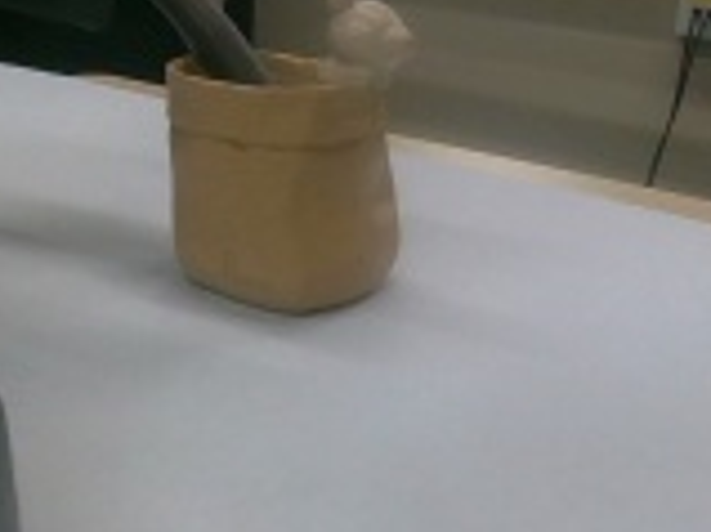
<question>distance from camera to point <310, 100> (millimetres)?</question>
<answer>323mm.</answer>
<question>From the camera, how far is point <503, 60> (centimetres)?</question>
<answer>162.8cm.</answer>
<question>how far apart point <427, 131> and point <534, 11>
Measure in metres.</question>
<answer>0.284m.</answer>
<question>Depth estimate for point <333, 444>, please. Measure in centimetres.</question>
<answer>26.9cm.</answer>
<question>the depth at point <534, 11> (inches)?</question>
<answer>62.0in.</answer>
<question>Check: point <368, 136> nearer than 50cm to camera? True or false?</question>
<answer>True.</answer>
